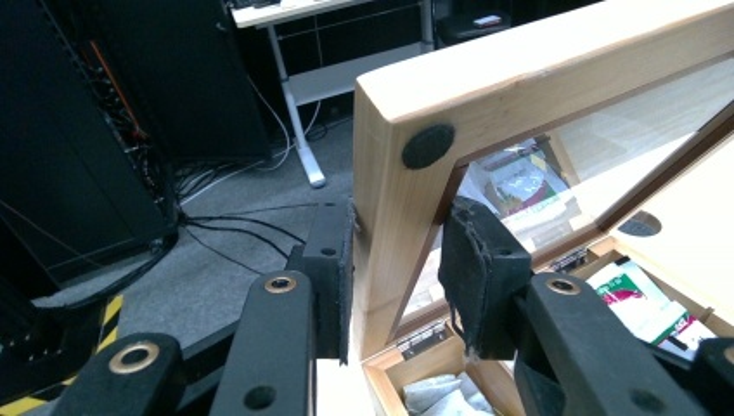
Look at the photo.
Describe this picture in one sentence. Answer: A black two-fingered gripper is at the raised, windowed lid of a wooden box holding small packets, with a grey floor, cables and a white-legged table behind it.
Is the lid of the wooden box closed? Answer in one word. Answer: Open
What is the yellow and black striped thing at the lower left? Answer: Hazard tape
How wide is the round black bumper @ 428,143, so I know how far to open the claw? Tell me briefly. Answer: About 1.3 centimetres.
